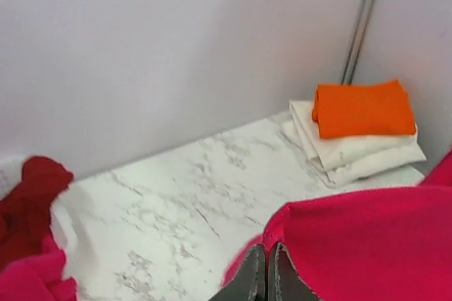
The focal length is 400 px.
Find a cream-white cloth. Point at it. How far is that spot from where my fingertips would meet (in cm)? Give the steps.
Where the fingertips would meet: pixel (268, 252), depth ≈ 14.9 cm
Cream-white cloth: pixel (345, 160), depth ≈ 87.3 cm
Ahead = object depth - fingertip depth = 87.3 - 14.9 = 72.4 cm
Right of the fingertips ≈ 15.9 cm
Down from the fingertips ≈ -11.1 cm
Straight-line distance = √(ahead² + right² + down²) = √(72.4² + 15.9² + (-11.1)²) = 75.0 cm
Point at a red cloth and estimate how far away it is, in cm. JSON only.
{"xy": [6, 231], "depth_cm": 68.0}
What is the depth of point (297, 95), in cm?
107.0
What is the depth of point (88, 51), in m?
0.672
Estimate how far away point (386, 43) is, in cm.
99.2
